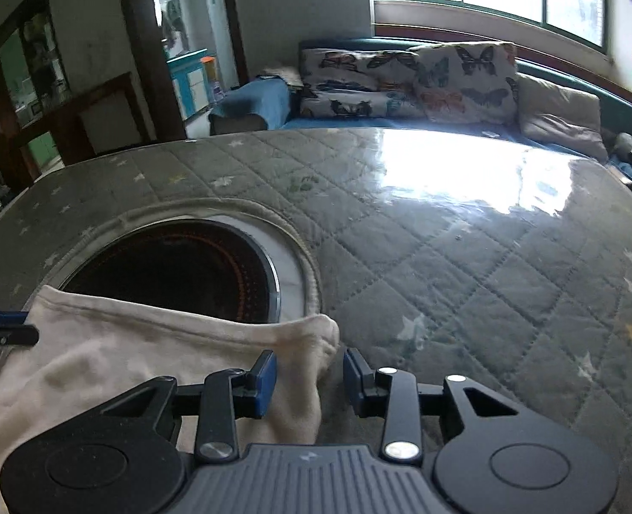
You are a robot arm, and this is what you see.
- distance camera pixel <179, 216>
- approximately 29.7 centimeters
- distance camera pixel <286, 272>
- approximately 22.3 centimeters
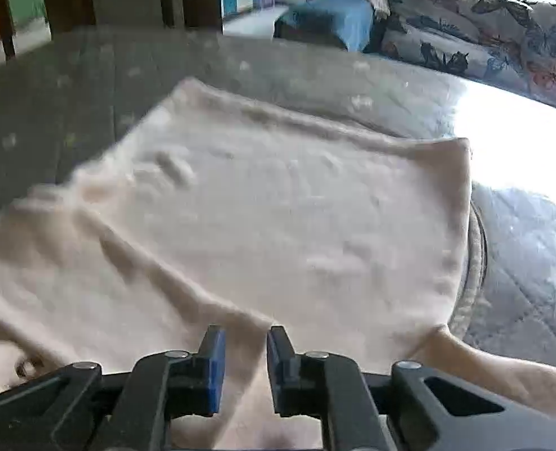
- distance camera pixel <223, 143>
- approximately 34.7 centimeters
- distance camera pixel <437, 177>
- approximately 31.3 centimeters
